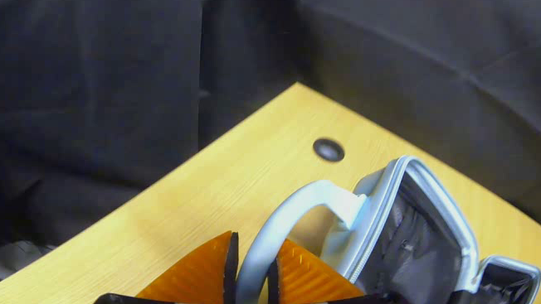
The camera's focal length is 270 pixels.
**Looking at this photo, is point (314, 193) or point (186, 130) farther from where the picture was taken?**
Point (186, 130).

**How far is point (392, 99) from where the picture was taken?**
43.5 centimetres.

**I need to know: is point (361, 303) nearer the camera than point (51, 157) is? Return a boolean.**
True

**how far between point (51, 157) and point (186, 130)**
35.8 centimetres.

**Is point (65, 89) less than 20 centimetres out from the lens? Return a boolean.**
False

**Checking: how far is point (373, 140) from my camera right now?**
43.8 centimetres.

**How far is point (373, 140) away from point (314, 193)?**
33.7 centimetres.

